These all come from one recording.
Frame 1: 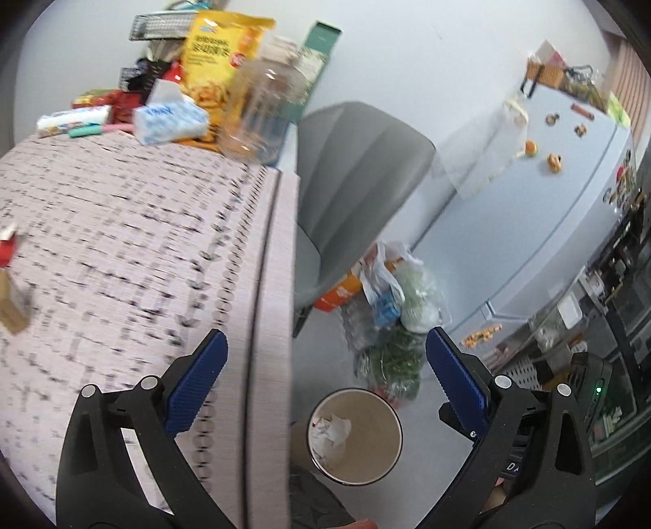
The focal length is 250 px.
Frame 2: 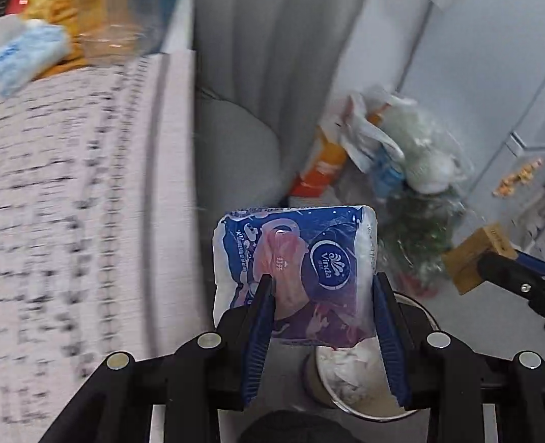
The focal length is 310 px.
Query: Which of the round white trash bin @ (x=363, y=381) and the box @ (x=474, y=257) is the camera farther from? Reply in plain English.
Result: Of the two, the round white trash bin @ (x=363, y=381) and the box @ (x=474, y=257), the farther is the round white trash bin.
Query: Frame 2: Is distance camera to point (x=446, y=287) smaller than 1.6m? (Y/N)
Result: Y
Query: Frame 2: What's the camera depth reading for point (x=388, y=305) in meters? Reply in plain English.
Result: In camera coordinates, point (x=388, y=305) has a depth of 0.095m.
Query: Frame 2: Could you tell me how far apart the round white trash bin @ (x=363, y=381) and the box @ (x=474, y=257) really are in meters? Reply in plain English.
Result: The distance separating the round white trash bin @ (x=363, y=381) and the box @ (x=474, y=257) is roughly 0.588m.
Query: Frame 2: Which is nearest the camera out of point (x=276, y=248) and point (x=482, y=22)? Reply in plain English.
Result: Comparing how far point (x=276, y=248) and point (x=482, y=22) are from the camera, the nearer is point (x=276, y=248).
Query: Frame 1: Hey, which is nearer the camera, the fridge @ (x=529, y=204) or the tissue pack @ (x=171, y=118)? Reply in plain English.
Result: Of the fridge @ (x=529, y=204) and the tissue pack @ (x=171, y=118), nearest the camera position is the tissue pack.
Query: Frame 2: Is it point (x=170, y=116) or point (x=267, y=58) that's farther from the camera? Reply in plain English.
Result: Of point (x=170, y=116) and point (x=267, y=58), the one sitting further away is point (x=267, y=58).
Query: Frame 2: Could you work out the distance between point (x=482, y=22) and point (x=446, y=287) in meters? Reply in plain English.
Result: Point (x=446, y=287) lies at a distance from point (x=482, y=22) of about 0.877m.
